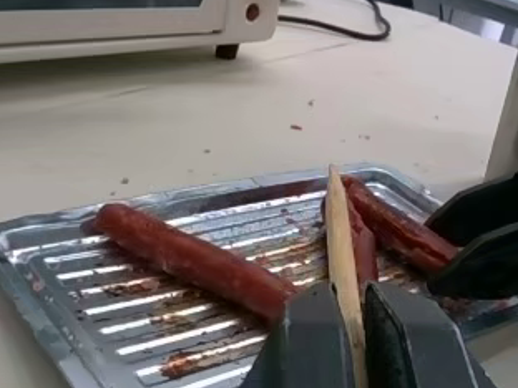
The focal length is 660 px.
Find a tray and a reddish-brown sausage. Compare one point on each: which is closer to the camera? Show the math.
Tray: at (156, 355), depth ~ 21.1 cm
Reddish-brown sausage: at (196, 262), depth ~ 24.5 cm
Compare the depths: 21.1 < 24.5
Answer: tray
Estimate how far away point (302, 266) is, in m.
0.271
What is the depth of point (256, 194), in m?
0.313
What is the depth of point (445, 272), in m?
0.263
